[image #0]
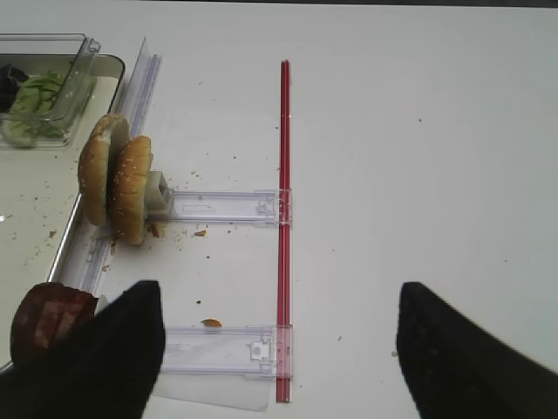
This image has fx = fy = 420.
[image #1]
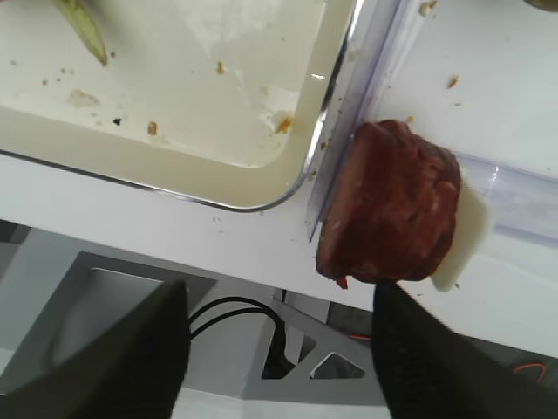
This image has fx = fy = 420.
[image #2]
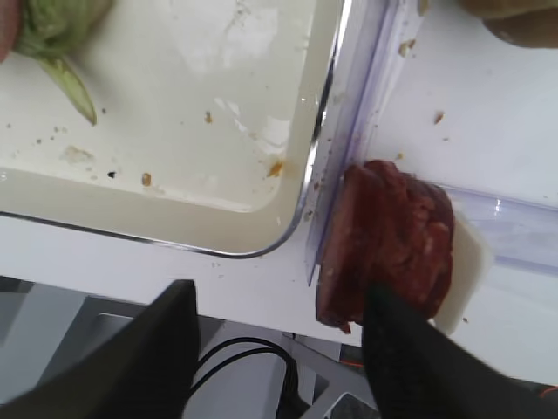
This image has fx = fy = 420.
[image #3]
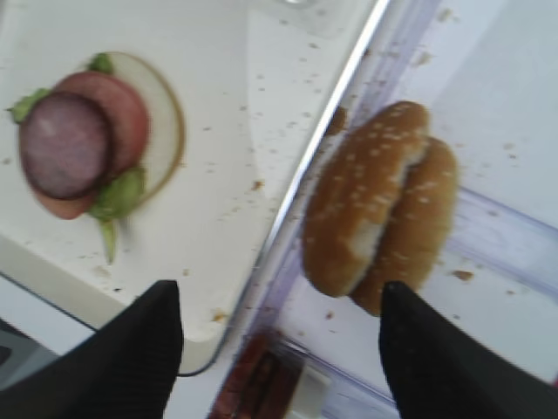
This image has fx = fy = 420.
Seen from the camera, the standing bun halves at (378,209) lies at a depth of 14.5 cm.
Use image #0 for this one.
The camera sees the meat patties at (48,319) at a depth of 27.6 cm.
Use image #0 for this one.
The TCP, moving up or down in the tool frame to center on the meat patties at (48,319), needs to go 10.1 cm down.
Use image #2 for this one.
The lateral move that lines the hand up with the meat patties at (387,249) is 3.6 cm right.
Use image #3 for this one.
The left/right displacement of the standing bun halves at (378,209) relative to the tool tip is 3.4 cm right.
